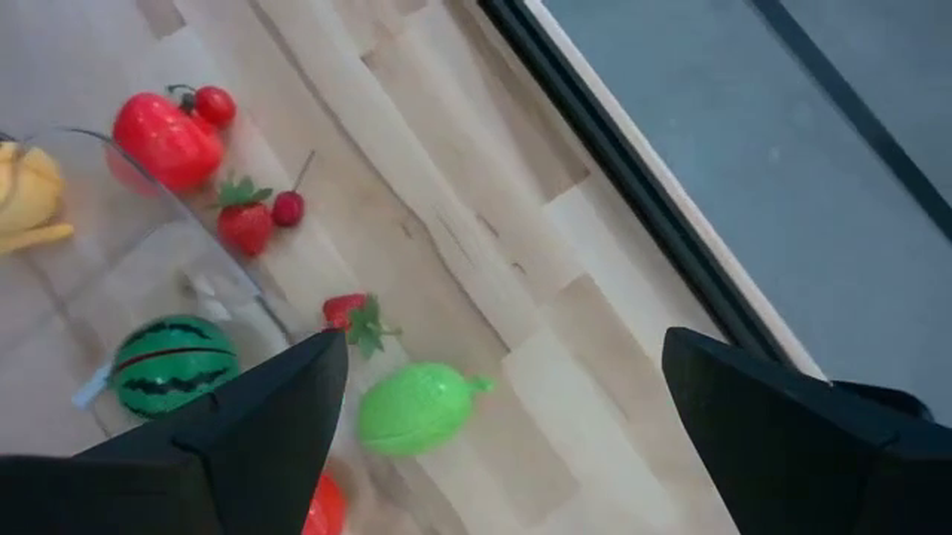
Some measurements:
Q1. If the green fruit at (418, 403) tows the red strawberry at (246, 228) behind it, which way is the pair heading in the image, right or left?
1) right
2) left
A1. 1) right

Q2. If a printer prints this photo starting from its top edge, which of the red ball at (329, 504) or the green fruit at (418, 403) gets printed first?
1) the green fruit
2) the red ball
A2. 1) the green fruit

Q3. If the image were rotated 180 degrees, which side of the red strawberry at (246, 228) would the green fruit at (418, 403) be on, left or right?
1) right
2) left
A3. 2) left

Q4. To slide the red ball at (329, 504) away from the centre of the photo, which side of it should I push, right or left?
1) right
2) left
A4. 1) right

